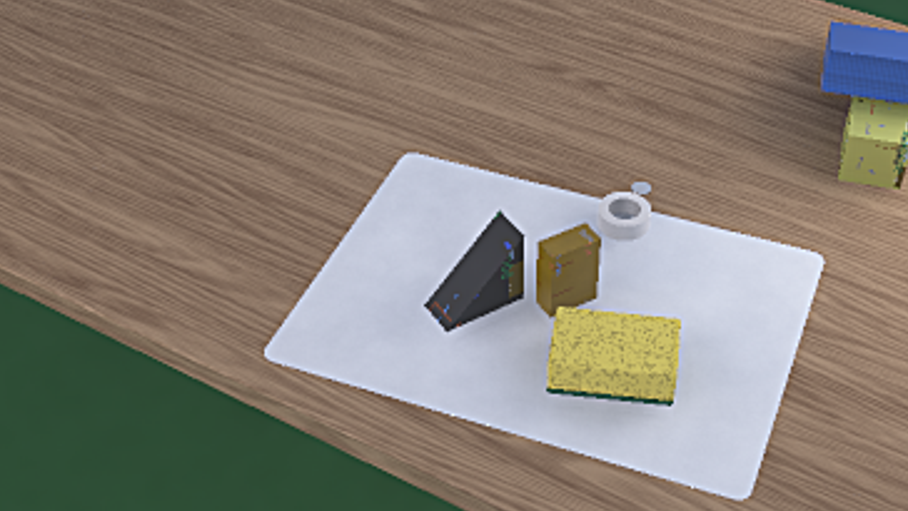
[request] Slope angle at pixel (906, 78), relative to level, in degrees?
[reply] 67
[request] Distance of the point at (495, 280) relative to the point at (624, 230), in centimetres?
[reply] 16
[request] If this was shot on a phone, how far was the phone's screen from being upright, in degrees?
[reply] 42
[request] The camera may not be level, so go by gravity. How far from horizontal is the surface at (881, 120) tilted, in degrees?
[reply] 0
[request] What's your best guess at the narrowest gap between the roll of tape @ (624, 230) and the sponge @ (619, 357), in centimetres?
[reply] 14
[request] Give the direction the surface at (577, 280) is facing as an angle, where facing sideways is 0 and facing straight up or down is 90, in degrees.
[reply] 0
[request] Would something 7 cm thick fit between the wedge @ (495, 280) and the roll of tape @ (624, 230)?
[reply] Yes.
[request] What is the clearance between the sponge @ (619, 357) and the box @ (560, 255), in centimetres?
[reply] 2
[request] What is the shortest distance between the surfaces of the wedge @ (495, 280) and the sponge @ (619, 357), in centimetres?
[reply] 6
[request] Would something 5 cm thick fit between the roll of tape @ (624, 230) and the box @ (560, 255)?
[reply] Yes.
